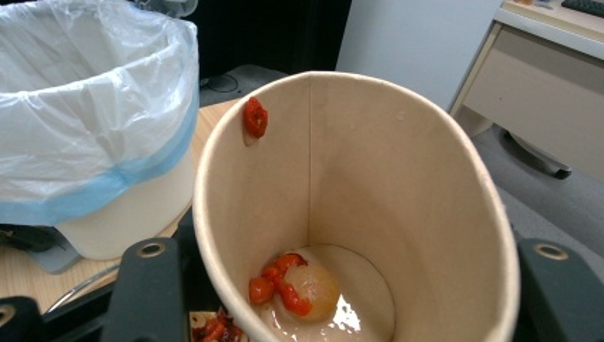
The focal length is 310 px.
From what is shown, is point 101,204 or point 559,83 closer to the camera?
point 101,204

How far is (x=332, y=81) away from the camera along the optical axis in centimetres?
10.9

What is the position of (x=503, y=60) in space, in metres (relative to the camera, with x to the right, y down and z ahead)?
(0.782, -0.426, 1.185)

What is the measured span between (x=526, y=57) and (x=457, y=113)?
0.35 meters

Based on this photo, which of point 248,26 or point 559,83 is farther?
point 248,26

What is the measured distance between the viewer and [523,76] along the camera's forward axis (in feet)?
3.76

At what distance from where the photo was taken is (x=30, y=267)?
0.37 metres

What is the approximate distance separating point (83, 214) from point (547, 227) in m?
1.63

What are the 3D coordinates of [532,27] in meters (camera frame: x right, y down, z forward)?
(0.800, -0.496, 1.064)

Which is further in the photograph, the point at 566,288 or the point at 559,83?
the point at 559,83

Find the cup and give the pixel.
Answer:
[356, 207]

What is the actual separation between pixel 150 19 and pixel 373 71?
150.0cm

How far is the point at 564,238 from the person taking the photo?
127.2cm

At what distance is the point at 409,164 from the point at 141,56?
1.149 feet

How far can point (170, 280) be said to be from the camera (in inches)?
2.34

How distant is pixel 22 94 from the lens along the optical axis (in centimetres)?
21.6

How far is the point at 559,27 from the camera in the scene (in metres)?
1.01

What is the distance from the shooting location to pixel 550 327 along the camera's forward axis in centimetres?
5.1
